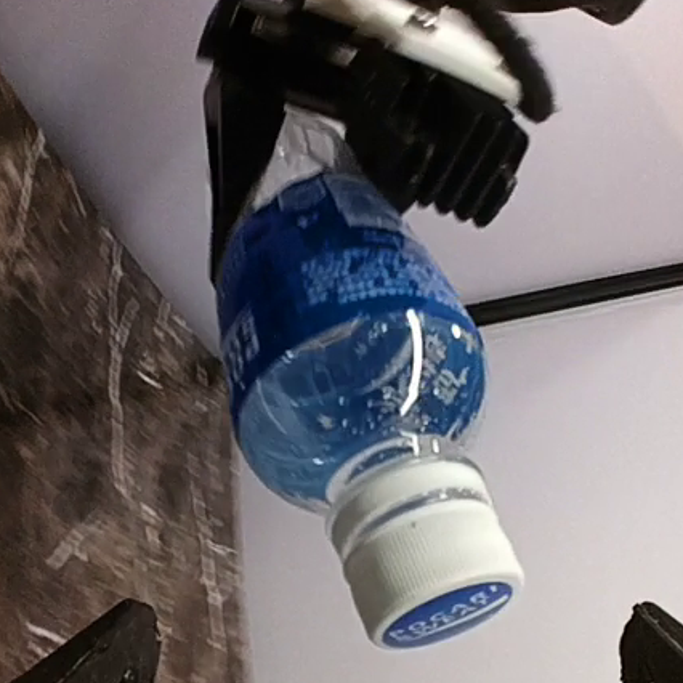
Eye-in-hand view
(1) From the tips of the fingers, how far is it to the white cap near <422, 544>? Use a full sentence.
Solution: The straight-line distance between the gripper tips and the white cap near <422, 544> is 1.0 inches.
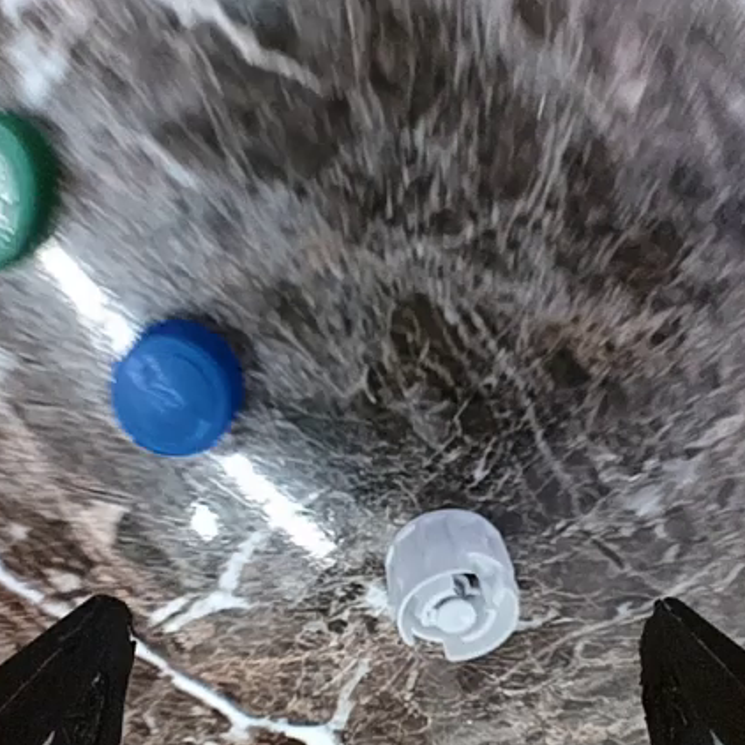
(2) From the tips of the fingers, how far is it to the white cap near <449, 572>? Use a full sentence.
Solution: The straight-line distance between the gripper tips and the white cap near <449, 572> is 1.4 inches.
